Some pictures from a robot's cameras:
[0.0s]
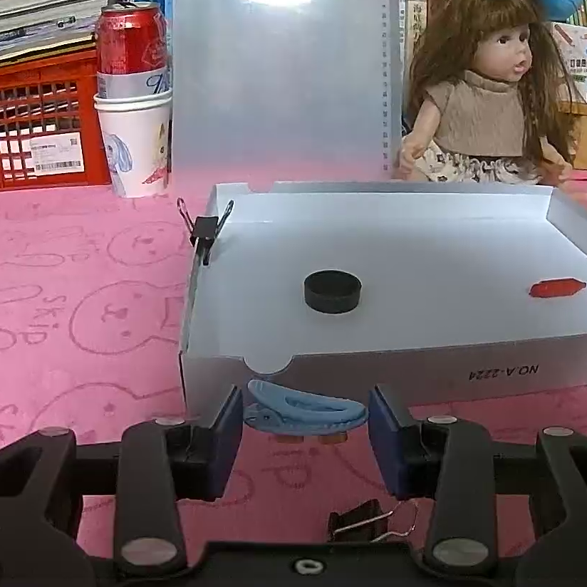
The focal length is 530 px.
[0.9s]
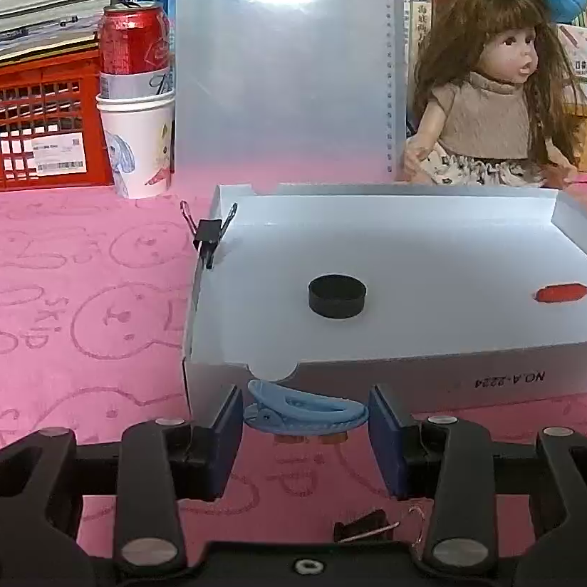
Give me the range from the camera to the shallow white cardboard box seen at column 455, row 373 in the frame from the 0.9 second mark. Looks like 23 centimeters.
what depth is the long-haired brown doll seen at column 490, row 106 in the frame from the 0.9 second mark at It's 49 centimeters away.
